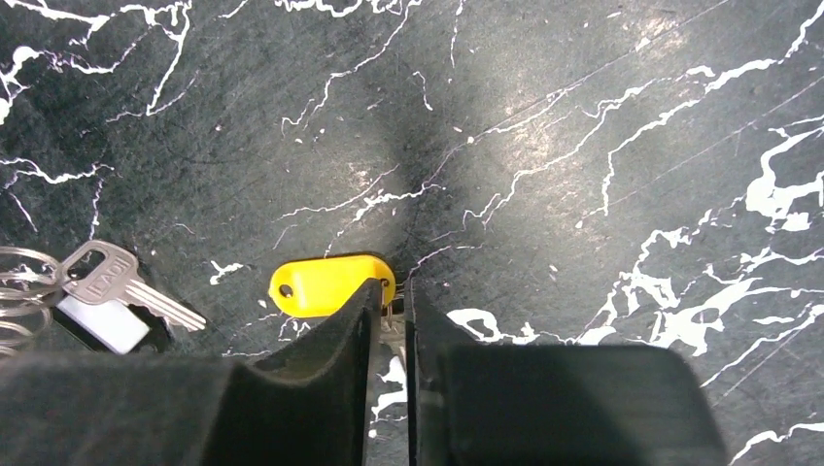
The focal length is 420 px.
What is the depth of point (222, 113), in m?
0.146
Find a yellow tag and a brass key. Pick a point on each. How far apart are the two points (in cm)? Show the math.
Yellow tag: pixel (313, 285), depth ≈ 15.8 cm
Brass key: pixel (113, 282), depth ≈ 16.5 cm
Difference across the image ≈ 8.1 cm
Depth difference = 16.5 - 15.8 = 0.7 cm
Total distance = √(difference across the image² + depth difference²) = √(8.1² + 0.7²) = 8.1 cm
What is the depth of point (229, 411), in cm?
3.2
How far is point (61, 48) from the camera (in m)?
0.146
